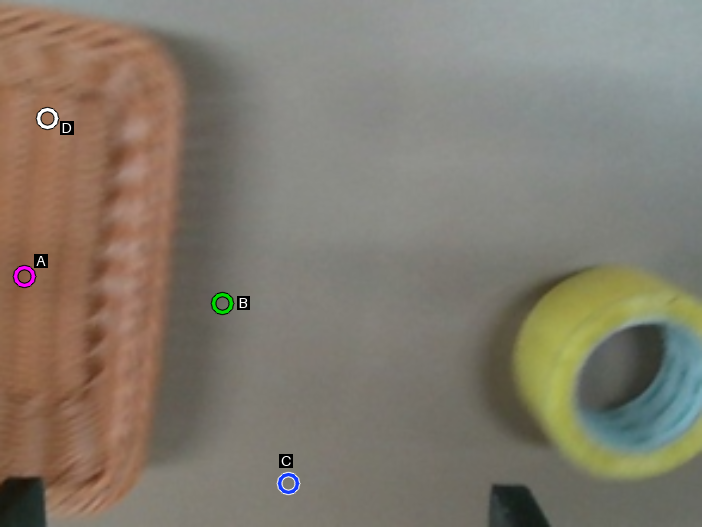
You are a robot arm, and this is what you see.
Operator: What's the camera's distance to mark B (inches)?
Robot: 16.6 inches.
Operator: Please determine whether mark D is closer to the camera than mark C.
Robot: Yes.
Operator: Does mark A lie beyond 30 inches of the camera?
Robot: No.
